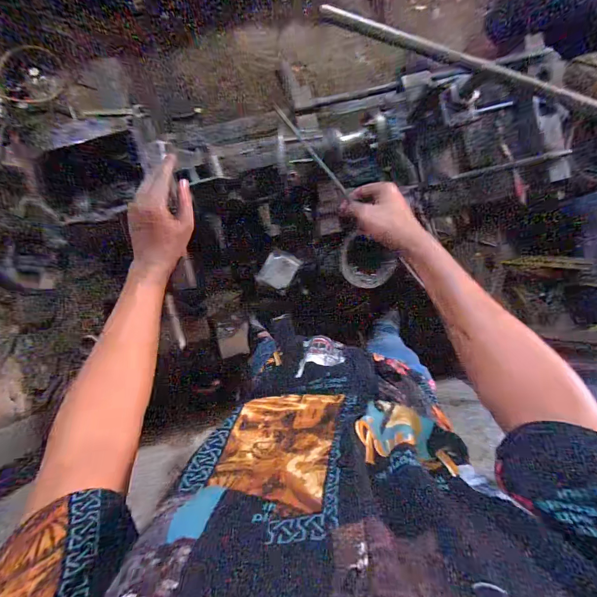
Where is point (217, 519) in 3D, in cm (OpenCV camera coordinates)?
(-5.6, 15.3, 22.6)

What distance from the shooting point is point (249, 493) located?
24.8 cm

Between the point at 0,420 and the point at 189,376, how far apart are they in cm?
92.2

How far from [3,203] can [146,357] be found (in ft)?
4.614

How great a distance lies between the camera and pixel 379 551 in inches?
6.96

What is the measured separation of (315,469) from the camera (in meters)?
0.264

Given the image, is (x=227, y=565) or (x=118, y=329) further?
(x=118, y=329)

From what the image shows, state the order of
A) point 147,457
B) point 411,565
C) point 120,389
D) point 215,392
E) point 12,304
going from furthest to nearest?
1. point 12,304
2. point 215,392
3. point 147,457
4. point 120,389
5. point 411,565

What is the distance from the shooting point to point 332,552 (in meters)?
0.188

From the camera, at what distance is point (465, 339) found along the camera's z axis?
1.130 ft

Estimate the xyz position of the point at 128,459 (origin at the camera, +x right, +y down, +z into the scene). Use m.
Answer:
(-0.169, 0.160, 0.324)

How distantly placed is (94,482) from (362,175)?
2.314ft

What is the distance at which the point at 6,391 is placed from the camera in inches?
44.73

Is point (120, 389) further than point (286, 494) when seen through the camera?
Yes

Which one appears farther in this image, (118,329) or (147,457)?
(147,457)

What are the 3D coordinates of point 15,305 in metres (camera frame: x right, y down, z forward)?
(-1.039, 0.024, 1.199)

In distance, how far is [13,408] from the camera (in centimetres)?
115.9

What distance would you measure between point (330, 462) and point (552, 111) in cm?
82.7

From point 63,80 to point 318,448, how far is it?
160.9 centimetres

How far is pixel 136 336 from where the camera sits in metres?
0.375

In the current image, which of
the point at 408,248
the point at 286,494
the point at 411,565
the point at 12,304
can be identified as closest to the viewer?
the point at 411,565

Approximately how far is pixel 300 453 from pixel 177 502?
103 millimetres

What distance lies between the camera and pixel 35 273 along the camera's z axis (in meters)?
1.258
